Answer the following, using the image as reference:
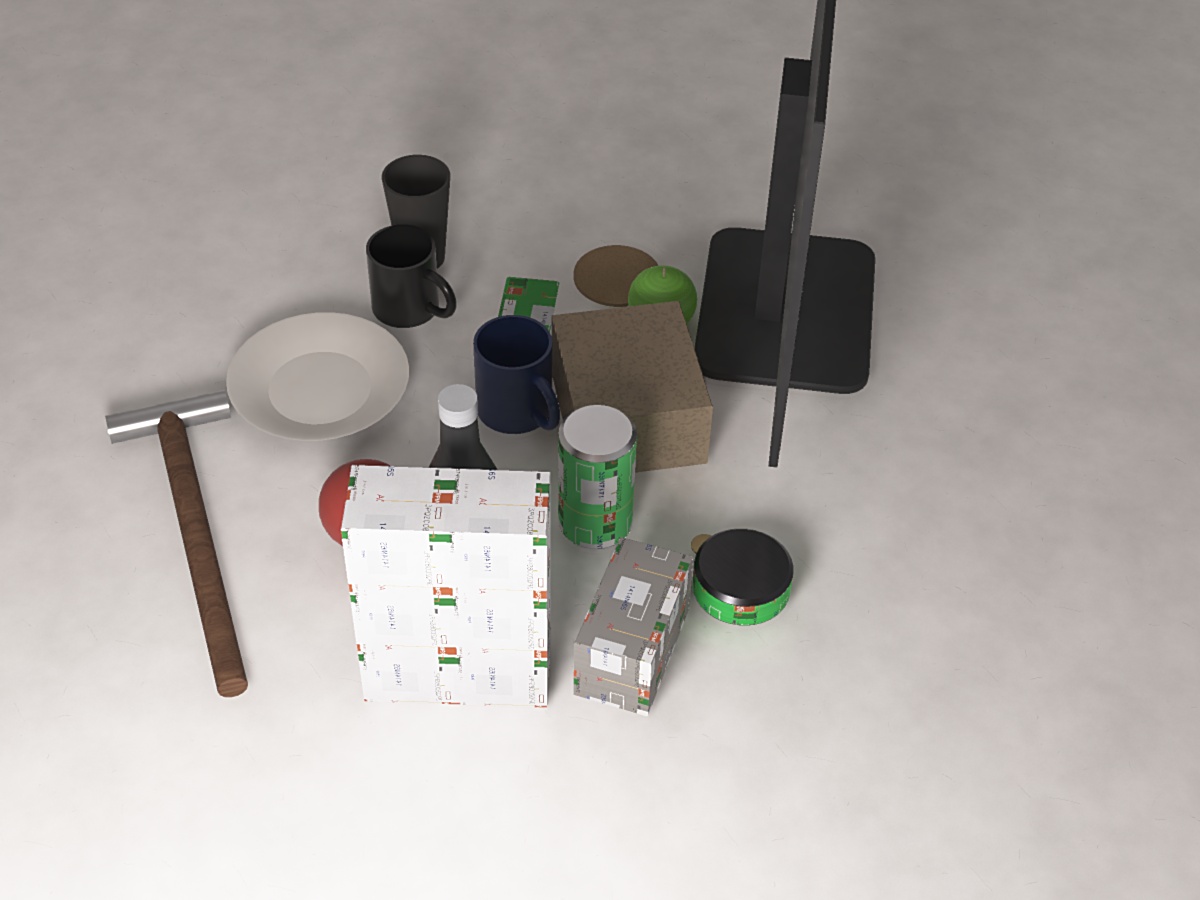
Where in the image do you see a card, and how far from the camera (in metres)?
(530, 299), 1.793 metres

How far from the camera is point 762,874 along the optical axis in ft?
4.475

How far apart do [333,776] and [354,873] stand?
8.9 cm

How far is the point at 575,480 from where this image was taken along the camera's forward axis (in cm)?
151.3

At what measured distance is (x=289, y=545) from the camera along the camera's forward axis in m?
1.573

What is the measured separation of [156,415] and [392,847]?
497 mm

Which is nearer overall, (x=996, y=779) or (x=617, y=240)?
(x=996, y=779)

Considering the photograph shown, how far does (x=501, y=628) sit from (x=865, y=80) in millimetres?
953

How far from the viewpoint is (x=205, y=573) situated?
1518 millimetres

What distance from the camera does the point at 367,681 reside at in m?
1.442

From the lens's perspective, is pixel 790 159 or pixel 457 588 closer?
pixel 457 588

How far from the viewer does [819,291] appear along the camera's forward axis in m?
1.795

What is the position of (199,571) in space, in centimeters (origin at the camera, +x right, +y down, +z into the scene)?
(-34.0, 10.3, 152.0)

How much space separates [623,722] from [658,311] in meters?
0.415

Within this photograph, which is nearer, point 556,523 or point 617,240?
point 556,523

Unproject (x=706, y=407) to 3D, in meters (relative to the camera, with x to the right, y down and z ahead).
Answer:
(0.095, -0.038, 1.592)

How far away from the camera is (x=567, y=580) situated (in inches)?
61.14

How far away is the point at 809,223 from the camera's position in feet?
4.358

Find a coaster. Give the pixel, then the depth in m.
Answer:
(610, 273), 1.816 m
